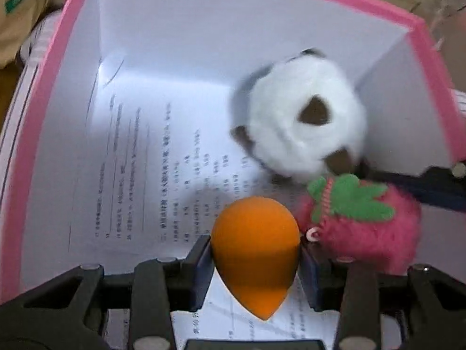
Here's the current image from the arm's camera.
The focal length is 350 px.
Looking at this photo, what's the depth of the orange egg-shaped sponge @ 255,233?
roughly 5.0 inches
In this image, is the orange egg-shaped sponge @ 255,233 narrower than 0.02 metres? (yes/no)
no
